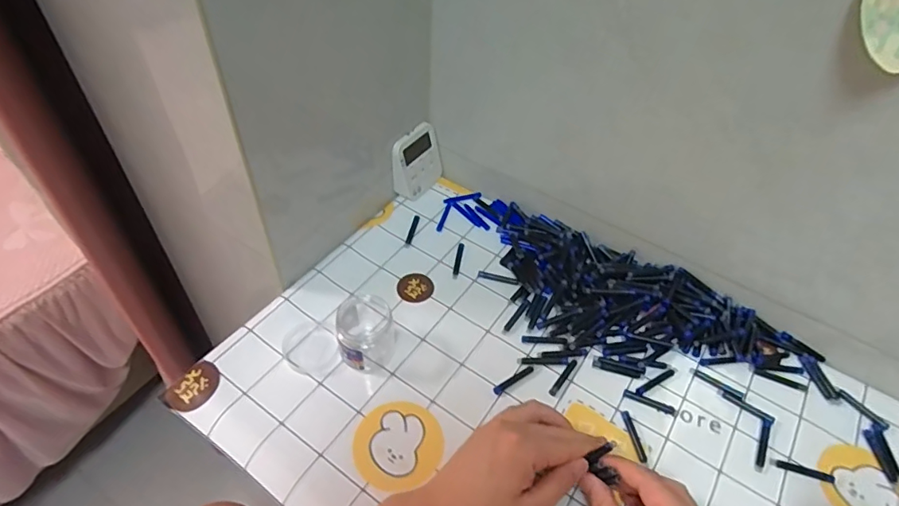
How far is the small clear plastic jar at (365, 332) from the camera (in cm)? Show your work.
Opposite edges: (365, 294), (365, 371)
Physical size ≈ 7.3 cm
Size in pixels = 371 - 294 = 77 px
Focal length ≈ 530 px
Depth = focal length × physical size / size in pixels = 530 × 7.3 / 77 = 50.2 cm
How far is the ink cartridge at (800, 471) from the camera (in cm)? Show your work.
Opposite edges: (772, 461), (834, 480)
Physical size ≈ 5.7 cm
Size in pixels = √((834 - 772)² + (480 - 461)²) = 65 px
Depth = focal length × physical size / size in pixels = 530 × 5.7 / 65 = 46.5 cm
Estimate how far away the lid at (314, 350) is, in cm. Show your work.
Opposite edges: (281, 351), (338, 351)
Physical size ≈ 5.6 cm
Size in pixels = 338 - 281 = 57 px
Depth = focal length × physical size / size in pixels = 530 × 5.6 / 57 = 52.1 cm
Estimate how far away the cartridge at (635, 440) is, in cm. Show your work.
Opposite edges: (623, 410), (645, 463)
Physical size ≈ 5.2 cm
Size in pixels = √((645 - 623)² + (463 - 410)²) = 57 px
Depth = focal length × physical size / size in pixels = 530 × 5.2 / 57 = 48.4 cm
